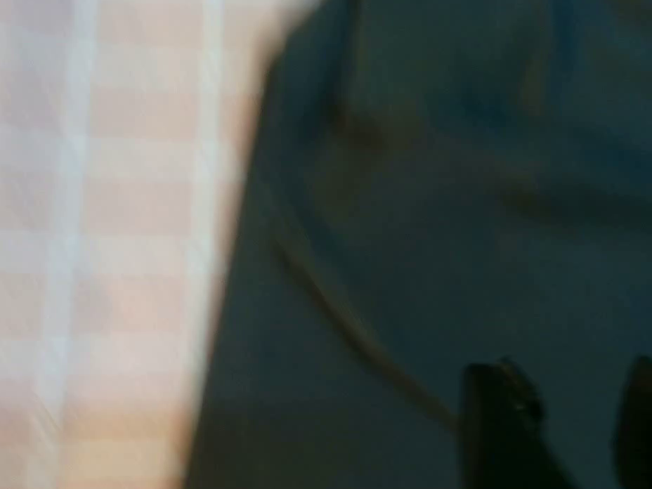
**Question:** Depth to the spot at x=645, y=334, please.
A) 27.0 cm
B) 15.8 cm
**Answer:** A

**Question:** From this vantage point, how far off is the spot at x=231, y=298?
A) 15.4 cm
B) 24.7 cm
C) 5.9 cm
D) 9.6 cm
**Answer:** B

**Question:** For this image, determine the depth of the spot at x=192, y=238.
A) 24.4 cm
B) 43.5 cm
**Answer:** A

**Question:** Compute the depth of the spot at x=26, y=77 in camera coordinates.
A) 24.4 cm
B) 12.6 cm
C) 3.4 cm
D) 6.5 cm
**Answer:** A

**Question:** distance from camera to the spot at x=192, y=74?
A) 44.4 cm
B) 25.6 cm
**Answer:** B

